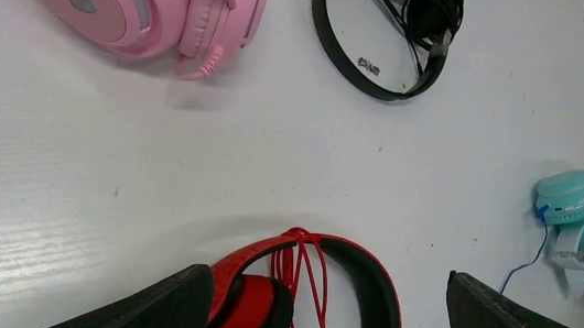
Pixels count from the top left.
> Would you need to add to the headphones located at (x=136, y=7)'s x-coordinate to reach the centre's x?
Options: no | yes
yes
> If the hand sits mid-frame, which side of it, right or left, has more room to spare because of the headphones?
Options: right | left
right
